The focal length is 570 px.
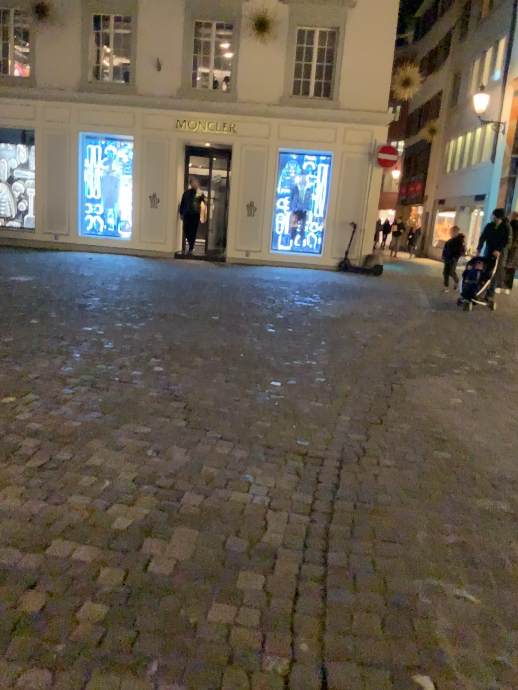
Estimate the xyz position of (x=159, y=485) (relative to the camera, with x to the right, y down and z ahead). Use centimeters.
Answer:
(-47, 70, 269)

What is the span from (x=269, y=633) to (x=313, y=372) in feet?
10.1

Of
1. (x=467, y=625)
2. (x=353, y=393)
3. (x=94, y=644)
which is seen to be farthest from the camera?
(x=353, y=393)

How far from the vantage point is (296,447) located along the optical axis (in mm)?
3270

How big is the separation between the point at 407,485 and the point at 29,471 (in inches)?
73.0

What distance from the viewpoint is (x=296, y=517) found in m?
2.51

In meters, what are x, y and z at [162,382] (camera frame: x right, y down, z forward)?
(-0.70, 0.33, 4.16)

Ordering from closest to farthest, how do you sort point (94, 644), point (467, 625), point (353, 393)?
point (94, 644) → point (467, 625) → point (353, 393)

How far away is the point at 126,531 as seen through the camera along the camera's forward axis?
229 centimetres

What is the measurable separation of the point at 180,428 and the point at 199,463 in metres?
0.47

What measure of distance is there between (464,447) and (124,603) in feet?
7.56

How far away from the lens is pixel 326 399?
417 centimetres

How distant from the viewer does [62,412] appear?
11.3 feet

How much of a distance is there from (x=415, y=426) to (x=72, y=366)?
2526 millimetres

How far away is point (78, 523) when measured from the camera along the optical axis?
7.59ft

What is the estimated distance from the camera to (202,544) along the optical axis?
2254 mm

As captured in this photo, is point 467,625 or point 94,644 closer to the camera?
point 94,644

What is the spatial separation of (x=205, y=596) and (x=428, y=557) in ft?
2.99

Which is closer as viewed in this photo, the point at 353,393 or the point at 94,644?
the point at 94,644

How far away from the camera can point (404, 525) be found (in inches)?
98.3

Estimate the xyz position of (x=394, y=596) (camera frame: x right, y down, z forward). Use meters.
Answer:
(0.48, 0.92, 2.02)

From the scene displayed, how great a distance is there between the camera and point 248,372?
4633 millimetres
